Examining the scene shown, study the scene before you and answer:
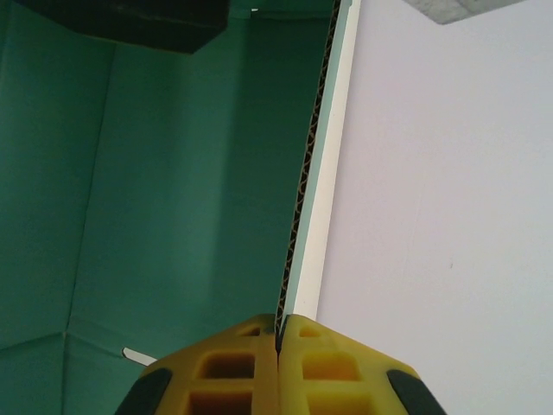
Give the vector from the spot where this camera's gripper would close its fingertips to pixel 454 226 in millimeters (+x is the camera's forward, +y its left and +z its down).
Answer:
(342, -227, -10)

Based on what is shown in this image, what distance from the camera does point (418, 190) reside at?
453mm

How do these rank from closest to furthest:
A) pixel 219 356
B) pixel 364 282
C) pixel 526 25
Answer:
pixel 219 356
pixel 526 25
pixel 364 282

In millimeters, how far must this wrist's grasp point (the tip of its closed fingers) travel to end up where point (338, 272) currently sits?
437

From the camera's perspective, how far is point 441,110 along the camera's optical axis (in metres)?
0.43

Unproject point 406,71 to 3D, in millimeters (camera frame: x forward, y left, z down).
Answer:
(450, -172, -182)

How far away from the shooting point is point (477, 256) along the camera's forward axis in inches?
16.76

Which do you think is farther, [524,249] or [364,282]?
[364,282]

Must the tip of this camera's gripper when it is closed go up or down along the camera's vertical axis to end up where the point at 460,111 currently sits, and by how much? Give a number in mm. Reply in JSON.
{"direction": "up", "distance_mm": 156}

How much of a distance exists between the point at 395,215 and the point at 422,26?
25.2 centimetres

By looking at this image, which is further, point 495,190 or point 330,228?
point 330,228

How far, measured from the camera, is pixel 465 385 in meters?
0.44

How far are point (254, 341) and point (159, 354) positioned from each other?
0.260 feet

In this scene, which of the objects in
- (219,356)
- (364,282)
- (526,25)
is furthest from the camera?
(364,282)

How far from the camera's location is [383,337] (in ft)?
1.61

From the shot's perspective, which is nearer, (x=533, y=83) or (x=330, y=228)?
(x=533, y=83)

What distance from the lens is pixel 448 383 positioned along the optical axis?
453 millimetres

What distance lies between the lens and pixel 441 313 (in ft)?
1.48

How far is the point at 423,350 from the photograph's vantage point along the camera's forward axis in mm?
464

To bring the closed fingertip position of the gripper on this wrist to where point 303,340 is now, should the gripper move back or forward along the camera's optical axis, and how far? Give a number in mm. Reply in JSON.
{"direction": "back", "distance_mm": 18}

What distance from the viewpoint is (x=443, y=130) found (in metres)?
0.43

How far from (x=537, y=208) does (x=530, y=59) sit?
173 mm

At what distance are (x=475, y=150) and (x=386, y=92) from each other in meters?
0.14

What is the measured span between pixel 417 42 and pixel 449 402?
0.48m

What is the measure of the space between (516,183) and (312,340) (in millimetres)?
432

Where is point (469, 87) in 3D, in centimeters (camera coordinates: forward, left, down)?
(41.6, -23.8, -14.9)

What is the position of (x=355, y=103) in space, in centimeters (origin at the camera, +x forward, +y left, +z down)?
(48.4, -11.1, -14.9)
